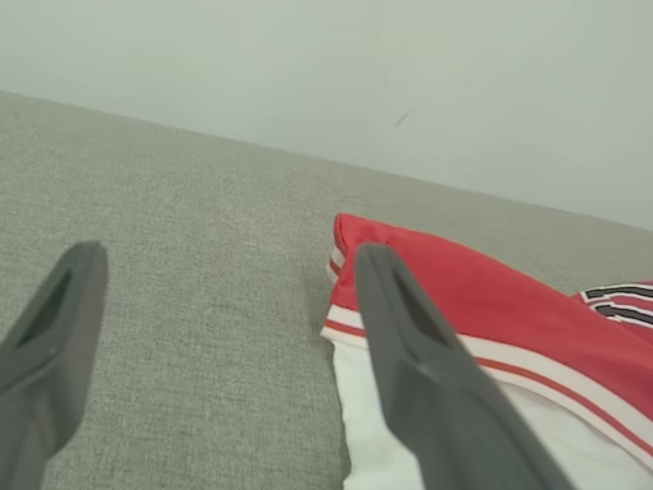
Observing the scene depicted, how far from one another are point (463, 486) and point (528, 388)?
214mm

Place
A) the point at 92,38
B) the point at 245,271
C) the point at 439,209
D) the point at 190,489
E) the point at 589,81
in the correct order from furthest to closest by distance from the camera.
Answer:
the point at 589,81 → the point at 92,38 → the point at 439,209 → the point at 245,271 → the point at 190,489

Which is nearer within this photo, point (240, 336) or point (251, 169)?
point (240, 336)

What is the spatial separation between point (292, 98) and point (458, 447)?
65.0cm

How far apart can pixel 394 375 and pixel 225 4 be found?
2.029 feet

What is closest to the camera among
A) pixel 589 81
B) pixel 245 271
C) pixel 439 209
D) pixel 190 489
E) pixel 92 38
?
pixel 190 489

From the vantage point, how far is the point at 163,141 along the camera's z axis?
1.490 ft

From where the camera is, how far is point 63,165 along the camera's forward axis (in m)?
0.367

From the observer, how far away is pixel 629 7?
713mm

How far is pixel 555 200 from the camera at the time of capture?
0.821 m

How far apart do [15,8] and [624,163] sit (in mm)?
725

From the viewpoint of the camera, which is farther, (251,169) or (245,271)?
(251,169)

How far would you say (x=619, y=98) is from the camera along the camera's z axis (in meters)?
0.765

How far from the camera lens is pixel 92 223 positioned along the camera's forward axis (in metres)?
0.320

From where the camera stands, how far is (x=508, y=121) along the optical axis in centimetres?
75.7

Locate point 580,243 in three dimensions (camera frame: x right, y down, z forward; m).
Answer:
(0.195, -0.002, 0.525)

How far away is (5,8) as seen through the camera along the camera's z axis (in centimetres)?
59.0

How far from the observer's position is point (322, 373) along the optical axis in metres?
0.283

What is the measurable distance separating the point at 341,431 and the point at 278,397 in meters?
0.029

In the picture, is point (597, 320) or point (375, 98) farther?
point (375, 98)

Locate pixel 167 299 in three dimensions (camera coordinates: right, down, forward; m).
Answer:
(-0.076, 0.026, 0.288)

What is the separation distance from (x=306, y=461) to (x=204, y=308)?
0.089m

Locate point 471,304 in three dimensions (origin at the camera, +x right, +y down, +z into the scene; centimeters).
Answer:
(6.4, 2.7, 29.9)
